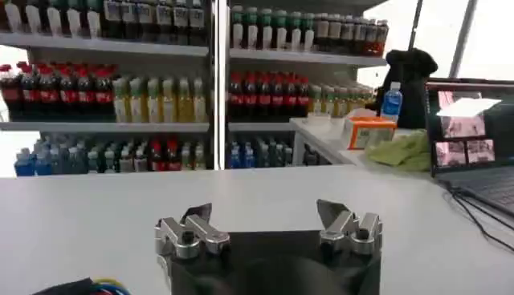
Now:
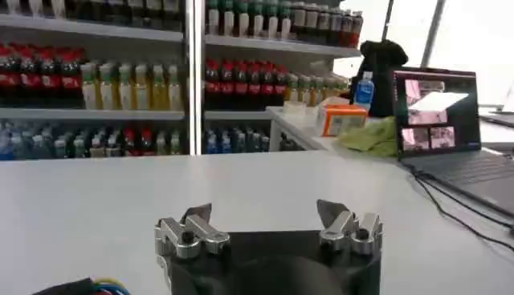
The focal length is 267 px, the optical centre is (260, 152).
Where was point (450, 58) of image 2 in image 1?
[483, 64]
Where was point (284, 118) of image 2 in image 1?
[308, 130]
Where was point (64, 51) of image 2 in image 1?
[99, 68]
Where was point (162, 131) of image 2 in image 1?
[187, 143]
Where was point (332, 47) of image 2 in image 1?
[356, 57]
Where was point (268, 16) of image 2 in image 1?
[291, 28]
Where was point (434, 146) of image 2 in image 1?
[471, 161]
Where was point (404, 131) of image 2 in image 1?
[438, 144]
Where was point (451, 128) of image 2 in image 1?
[490, 141]
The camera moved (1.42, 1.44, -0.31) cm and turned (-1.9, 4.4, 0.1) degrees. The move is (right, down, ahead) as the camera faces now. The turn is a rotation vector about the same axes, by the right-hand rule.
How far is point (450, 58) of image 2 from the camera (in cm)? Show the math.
In image 1: (483, 64)
Lens distortion: small
With the camera's turn undone = (483, 64) rotated by (1.9, -4.4, -0.1) degrees = (452, 59)
Parallax in x = 452 − 450 = 2 px, too small to triangulate
Depth ≈ 235.5 cm
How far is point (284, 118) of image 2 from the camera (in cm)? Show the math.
In image 1: (308, 130)
Lens distortion: small
With the camera's turn undone = (308, 130) rotated by (1.9, -4.4, -0.1) degrees = (287, 121)
Parallax in x = 287 − 284 = 3 px, too small to triangulate
Depth ≈ 106.1 cm
